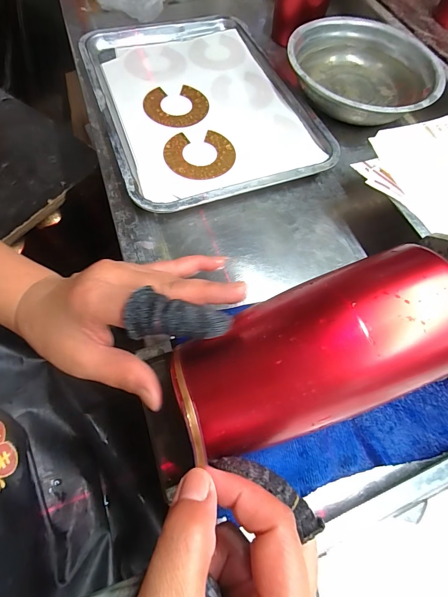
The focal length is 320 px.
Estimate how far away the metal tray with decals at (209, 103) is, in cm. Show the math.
Edges: (126, 189), (332, 135)
Physical size ≈ 28.2 cm
Size in pixels = sqrt((332 - 126)^2 + (189 - 135)^2) = 213 px
Distance from the camera = focal length * physical size / size in pixels = 320 * 28.2 / 213 = 42.4 cm
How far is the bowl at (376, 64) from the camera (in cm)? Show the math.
Edges: (287, 56), (445, 88)
Physical size ≈ 22.0 cm
Size in pixels = sqrt((445 - 287)^2 + (88 - 56)^2) = 161 px
Distance from the camera = focal length * physical size / size in pixels = 320 * 22.0 / 161 = 43.7 cm
